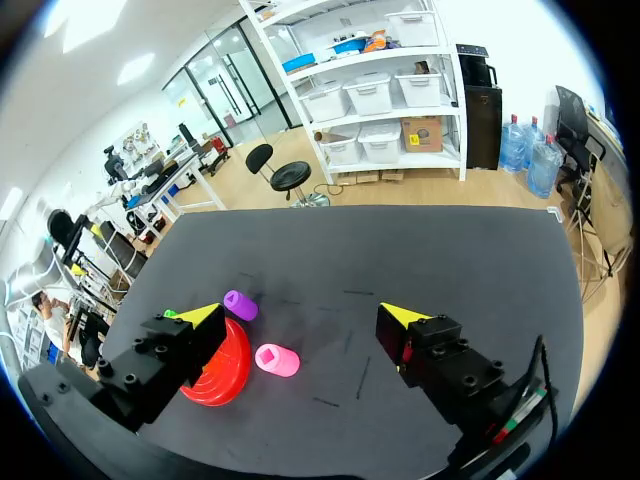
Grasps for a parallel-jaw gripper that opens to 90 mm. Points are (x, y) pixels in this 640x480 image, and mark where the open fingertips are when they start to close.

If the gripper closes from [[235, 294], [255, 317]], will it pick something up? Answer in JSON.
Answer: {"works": true}

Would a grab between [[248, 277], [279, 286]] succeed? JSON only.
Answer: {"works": false, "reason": "misses"}

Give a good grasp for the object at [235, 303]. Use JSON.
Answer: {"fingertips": [[234, 320], [252, 293]]}

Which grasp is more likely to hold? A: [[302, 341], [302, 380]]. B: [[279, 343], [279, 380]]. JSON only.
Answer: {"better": "B", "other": "slips"}

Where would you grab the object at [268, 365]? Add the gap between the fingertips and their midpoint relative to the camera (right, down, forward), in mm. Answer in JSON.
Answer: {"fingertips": [[273, 380], [287, 341]], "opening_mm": 58, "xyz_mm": [-35, 165, 235]}

